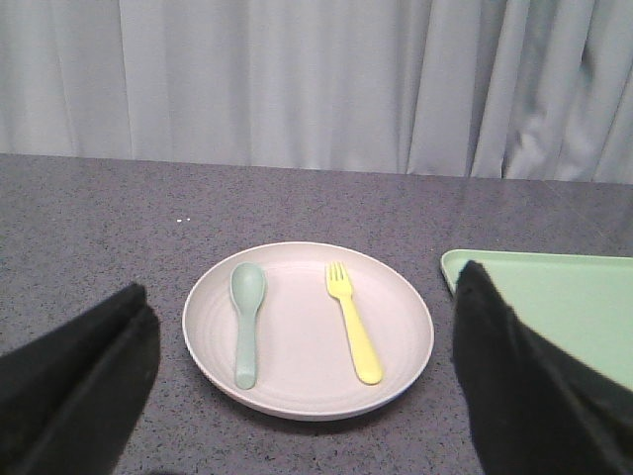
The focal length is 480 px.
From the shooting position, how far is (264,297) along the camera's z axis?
0.49 metres

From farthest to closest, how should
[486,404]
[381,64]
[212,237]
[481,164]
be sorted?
1. [481,164]
2. [381,64]
3. [212,237]
4. [486,404]

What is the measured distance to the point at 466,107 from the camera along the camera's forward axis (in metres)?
0.77

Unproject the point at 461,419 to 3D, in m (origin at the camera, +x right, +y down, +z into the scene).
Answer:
(0.116, 0.163, 0.393)

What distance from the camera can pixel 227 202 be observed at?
2.220 ft

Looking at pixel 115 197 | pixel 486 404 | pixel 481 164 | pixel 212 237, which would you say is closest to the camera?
pixel 486 404

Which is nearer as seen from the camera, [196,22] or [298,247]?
[298,247]

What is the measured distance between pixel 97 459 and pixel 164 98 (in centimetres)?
70.7

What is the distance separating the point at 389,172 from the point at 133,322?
29.31 inches

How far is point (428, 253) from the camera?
1.977 feet

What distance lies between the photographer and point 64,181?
694mm

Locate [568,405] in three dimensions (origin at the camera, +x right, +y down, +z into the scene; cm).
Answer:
(3.8, 2.8, 7.3)

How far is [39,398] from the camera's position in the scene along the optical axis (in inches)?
2.73

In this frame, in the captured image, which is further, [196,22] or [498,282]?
[196,22]

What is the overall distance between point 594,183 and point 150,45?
748 mm

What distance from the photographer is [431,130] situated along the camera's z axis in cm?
77.9

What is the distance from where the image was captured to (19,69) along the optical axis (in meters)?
0.70

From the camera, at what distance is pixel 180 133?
29.80 inches

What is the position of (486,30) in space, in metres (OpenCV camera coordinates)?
(0.248, -0.272, 0.718)

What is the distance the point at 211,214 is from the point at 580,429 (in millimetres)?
604

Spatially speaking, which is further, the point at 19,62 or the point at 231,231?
the point at 19,62

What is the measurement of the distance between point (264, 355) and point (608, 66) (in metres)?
0.69

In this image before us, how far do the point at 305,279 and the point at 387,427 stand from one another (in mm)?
184
